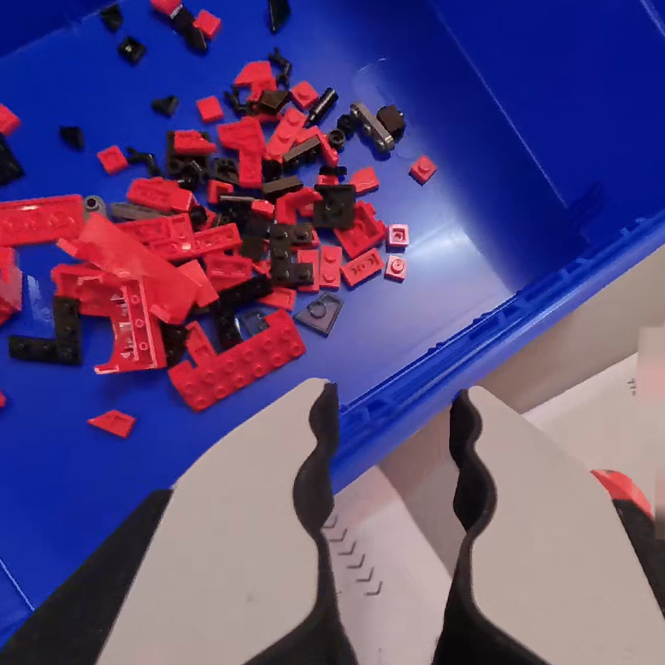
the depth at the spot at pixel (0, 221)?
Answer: 22.9 cm
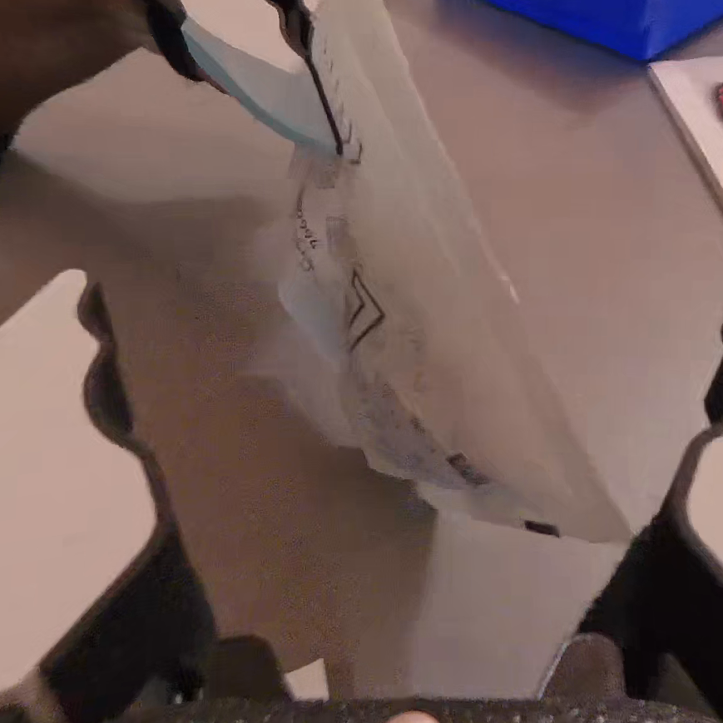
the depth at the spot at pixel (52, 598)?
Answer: 7.0 cm
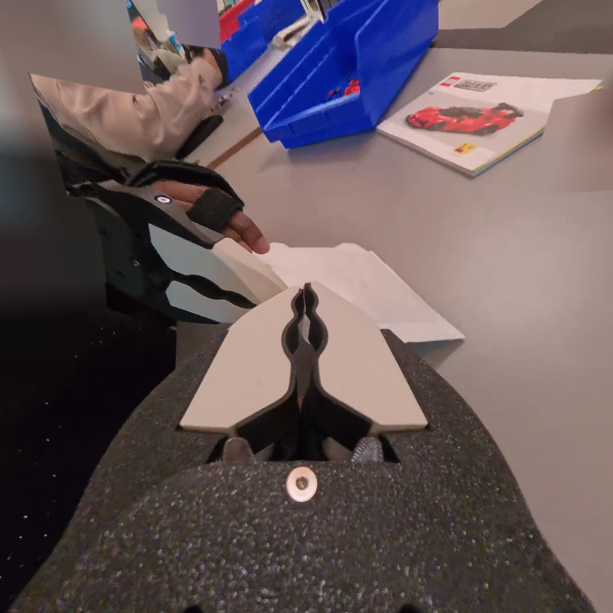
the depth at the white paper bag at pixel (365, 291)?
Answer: 24.0 cm
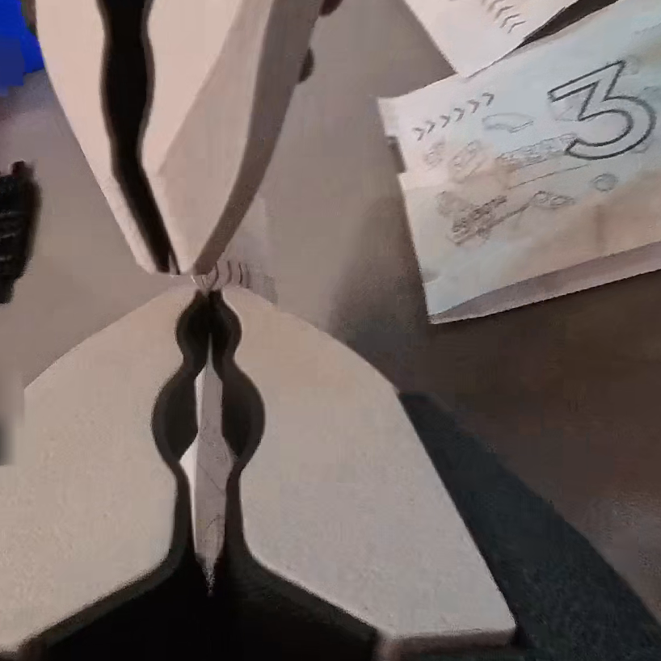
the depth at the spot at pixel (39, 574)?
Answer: 6.5 cm
